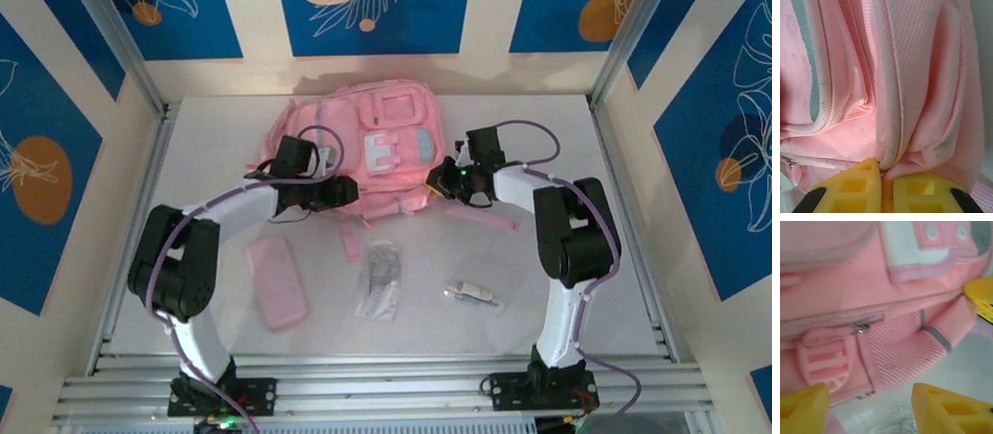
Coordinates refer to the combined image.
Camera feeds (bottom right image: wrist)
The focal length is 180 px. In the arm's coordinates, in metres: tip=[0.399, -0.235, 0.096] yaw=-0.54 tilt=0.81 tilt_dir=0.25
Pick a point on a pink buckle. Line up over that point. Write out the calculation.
Pink buckle: at (825, 363)
Where the gripper would land: (845, 383)
Error right in the image ≈ -0.015 m
Error up in the image ≈ 0.015 m
Image right, in the arm's axes = (cos(yaw), sin(yaw)) = (cos(-0.54), sin(-0.54)) = (0.858, -0.514)
Image up, in the arm's axes = (-sin(yaw), cos(yaw)) = (0.514, 0.858)
Move = error right × image right + error up × image up = -0.015 × (0.858, -0.514) + 0.015 × (0.514, 0.858) = (-0.005, 0.021) m
Goal = tip + move = (0.399, -0.235) + (-0.005, 0.021) = (0.394, -0.214) m
Length of the move = √((-0.005)² + 0.021²) = 0.022 m
Lined up before the move (within 0.02 m)? 0.022 ≥ 0.02, so no
